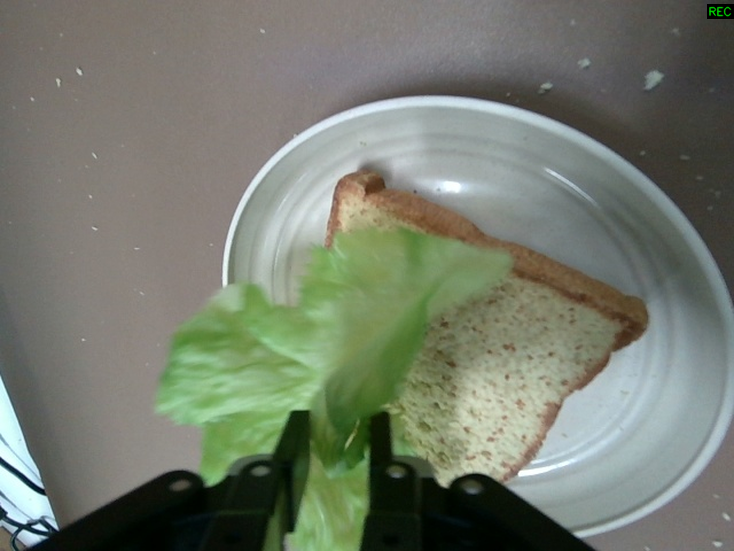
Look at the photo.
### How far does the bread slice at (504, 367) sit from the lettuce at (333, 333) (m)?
0.068 m

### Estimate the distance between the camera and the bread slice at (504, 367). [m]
About 0.170 m from the camera.

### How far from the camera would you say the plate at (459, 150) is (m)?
Approximately 0.150 m.

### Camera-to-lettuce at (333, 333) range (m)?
About 0.155 m from the camera.

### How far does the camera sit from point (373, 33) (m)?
About 0.160 m.

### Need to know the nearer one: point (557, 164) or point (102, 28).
Point (557, 164), by the look of it.

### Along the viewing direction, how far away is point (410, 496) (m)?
Its depth is about 0.106 m.

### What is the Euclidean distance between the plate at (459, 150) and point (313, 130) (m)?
Straight line: 0.051 m.

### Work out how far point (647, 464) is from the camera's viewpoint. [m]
0.163 m from the camera.

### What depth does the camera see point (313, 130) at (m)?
0.154 m from the camera.

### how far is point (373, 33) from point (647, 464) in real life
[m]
Around 0.188 m.

